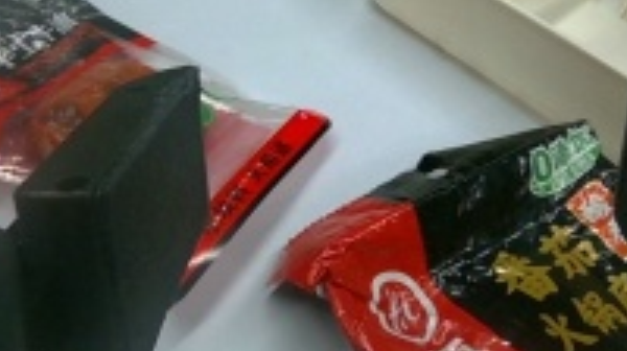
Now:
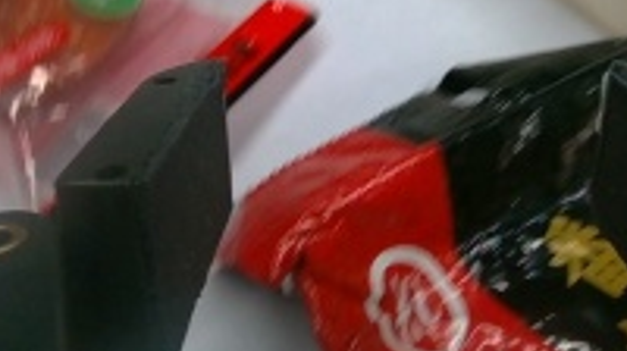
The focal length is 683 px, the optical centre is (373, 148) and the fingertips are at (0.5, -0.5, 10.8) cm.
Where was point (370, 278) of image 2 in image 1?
[371, 289]
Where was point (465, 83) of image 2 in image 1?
[435, 163]
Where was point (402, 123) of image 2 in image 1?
[390, 192]
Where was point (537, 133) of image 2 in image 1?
[482, 194]
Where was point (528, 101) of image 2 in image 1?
[475, 173]
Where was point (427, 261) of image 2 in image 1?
[409, 281]
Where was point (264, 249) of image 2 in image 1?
[304, 268]
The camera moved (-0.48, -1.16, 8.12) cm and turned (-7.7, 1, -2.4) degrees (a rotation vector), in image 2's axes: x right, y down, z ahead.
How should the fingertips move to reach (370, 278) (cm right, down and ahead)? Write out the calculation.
Match in image 1: (371, 289)
Lens distortion: small
With the camera's turn undone = (371, 289) rotated by (7.7, -1, 2.4) degrees = (355, 195)
Disparity in y = 195 - 278 = -83 px
Pixels from centre = 195 - 148 = 47 px
Depth = (focal length * move down - pixels from centre * move ahead) / disparity = (683 * (-1.16) - 47 * 8.12) / (-83) = (-792.28 - 381.64) / (-83) = -1173.92 / (-83) = 14.1 cm
Right of the camera = (x - centre x) * depth / focal length = (370 - 373) * 14.1 / 683 = -0.1 cm
Down from the camera = (y - centre y) * depth / focal length = (278 - 148) * 14.1 / 683 = 2.7 cm
Offset = (right, down, depth) - fingertips = (-0.1, 2.7, 14.1) - (0.5, -0.5, 10.8) = (-0.6, 3.2, 3.3) cm
Would the fingertips close on that exact spot? no
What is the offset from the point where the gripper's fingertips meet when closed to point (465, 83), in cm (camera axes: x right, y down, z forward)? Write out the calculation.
Match in image 1: (435, 163)
Lens distortion: small
With the camera's turn undone = (435, 163) rotated by (7.7, -1, 2.4) degrees = (425, 73)
Disparity in x = 425 - 465 = -40 px
Pixels from centre = 425 - 373 = 52 px
Depth = (focal length * move right - pixels from centre * move ahead) / disparity = (683 * (-0.48) - 52 * 8.12) / (-40) = (-327.84 - 422.24) / (-40) = -750.08 / (-40) = 18.8 cm
Right of the camera = (x - centre x) * depth / focal length = (465 - 373) * 18.8 / 683 = 2.5 cm
Down from the camera = (y - centre y) * depth / focal length = (83 - 148) * 18.8 / 683 = -1.8 cm
Offset = (right, down, depth) - fingertips = (2.5, -1.8, 18.8) - (0.5, -0.5, 10.8) = (2.0, -1.3, 8.0) cm
Would the fingertips close on that exact spot? no
